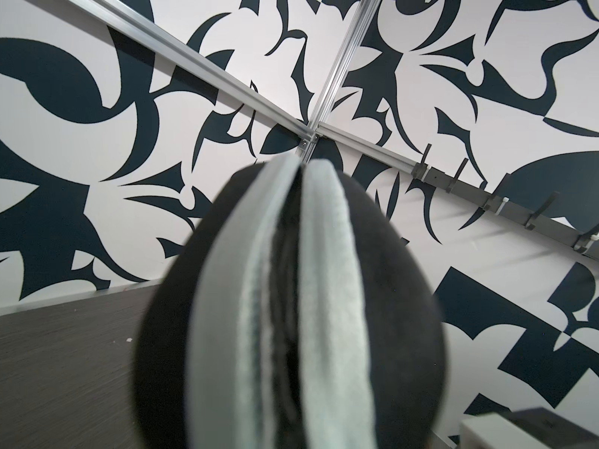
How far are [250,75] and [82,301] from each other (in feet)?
1.628

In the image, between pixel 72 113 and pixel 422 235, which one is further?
pixel 422 235

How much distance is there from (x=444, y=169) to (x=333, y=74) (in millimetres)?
389

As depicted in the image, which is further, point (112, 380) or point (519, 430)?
point (112, 380)

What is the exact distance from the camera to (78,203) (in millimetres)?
389

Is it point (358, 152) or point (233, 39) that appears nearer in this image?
point (233, 39)

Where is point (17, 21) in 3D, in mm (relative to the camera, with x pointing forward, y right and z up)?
(264, -309, 208)

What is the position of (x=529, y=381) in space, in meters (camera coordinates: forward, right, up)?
(0.509, 0.451, -0.289)

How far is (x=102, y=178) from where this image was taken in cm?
40.0

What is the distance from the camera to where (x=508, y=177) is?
480 mm

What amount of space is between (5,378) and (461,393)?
30.18 inches

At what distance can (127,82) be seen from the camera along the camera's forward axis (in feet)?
1.207

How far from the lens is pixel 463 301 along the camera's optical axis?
0.565 m

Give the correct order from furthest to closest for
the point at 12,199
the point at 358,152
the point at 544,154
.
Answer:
1. the point at 358,152
2. the point at 544,154
3. the point at 12,199

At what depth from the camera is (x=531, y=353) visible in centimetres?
50.7

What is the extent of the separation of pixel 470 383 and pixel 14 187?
0.861 m

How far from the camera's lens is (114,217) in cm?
44.1

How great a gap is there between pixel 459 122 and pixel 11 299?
0.880 m

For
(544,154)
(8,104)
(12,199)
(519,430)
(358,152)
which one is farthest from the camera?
(358,152)

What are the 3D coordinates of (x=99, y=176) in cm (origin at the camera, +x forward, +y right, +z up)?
(39.5, -32.0, 7.2)

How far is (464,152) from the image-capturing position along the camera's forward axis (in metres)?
0.566

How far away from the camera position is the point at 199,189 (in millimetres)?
562

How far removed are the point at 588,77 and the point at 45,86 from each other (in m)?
0.877
